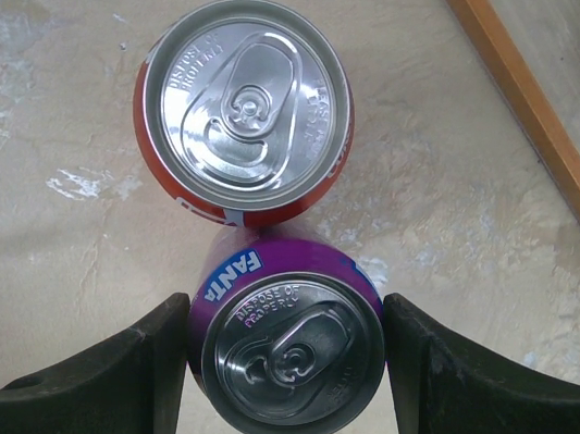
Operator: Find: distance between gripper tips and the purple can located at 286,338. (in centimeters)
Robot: 3.3 cm.
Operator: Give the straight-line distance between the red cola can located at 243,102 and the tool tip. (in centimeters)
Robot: 6.9 cm.
